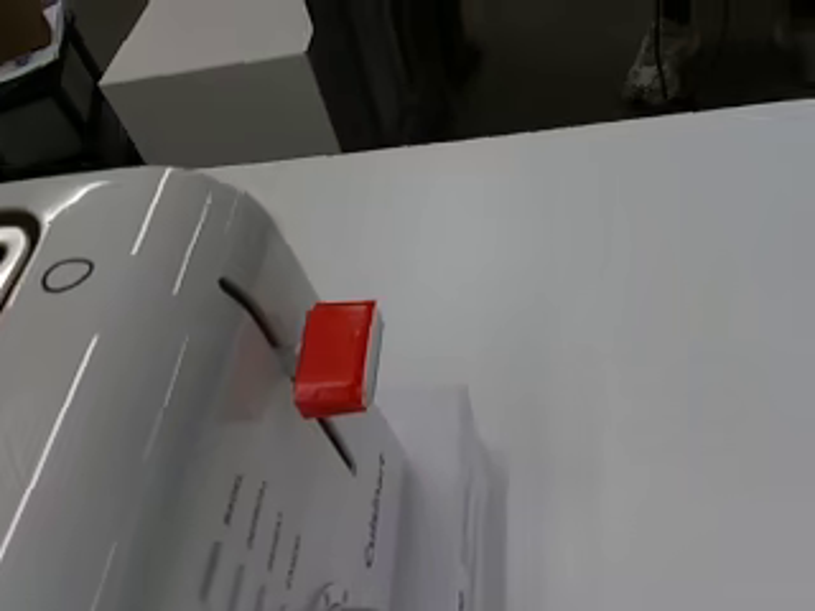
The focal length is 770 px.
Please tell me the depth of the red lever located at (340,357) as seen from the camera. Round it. 22 centimetres or so.
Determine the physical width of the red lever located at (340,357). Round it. About 2 centimetres.
